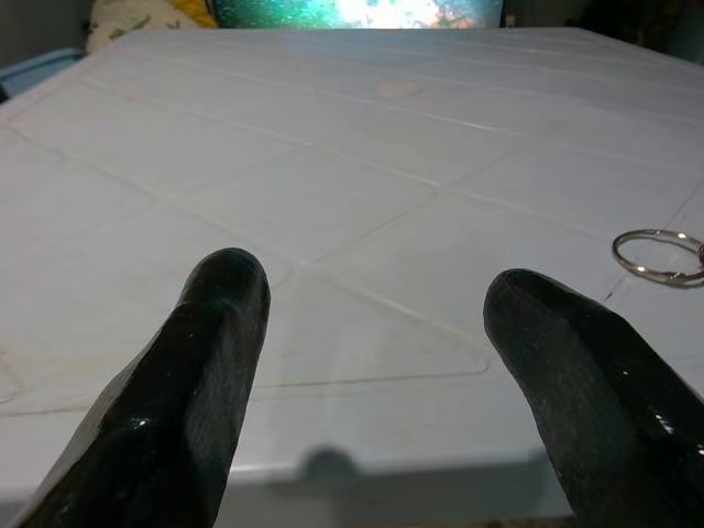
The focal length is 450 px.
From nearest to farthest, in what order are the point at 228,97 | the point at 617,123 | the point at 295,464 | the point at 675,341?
the point at 295,464
the point at 675,341
the point at 617,123
the point at 228,97

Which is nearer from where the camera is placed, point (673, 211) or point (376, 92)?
point (673, 211)

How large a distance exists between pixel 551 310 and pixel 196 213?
0.763ft

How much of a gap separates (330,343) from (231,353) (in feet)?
0.375

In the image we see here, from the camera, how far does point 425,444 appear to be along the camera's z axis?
15.3cm

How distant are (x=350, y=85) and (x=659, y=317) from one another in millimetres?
391

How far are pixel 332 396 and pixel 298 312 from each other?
0.047 m

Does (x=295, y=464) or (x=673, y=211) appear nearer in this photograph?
(x=295, y=464)

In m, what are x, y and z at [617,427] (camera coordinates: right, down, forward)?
(0.037, 0.023, 0.063)

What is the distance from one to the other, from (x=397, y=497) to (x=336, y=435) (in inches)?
1.17

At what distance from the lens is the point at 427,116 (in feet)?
1.334

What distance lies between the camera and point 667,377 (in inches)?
2.47

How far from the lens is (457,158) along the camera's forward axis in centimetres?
32.9

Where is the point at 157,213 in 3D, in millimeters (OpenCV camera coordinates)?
(-120, -31, 270)

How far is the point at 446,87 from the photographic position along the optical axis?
0.480 meters

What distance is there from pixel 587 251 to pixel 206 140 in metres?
0.292

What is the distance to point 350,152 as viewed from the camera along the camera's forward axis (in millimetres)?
340

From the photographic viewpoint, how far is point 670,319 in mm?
196

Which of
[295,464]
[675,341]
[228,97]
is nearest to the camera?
[295,464]

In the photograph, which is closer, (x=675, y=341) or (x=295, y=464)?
(x=295, y=464)

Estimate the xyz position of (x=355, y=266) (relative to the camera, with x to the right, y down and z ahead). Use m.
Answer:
(0.000, 0.001, 0.227)

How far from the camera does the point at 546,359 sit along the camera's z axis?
0.082 meters

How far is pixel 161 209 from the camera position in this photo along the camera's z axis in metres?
0.274
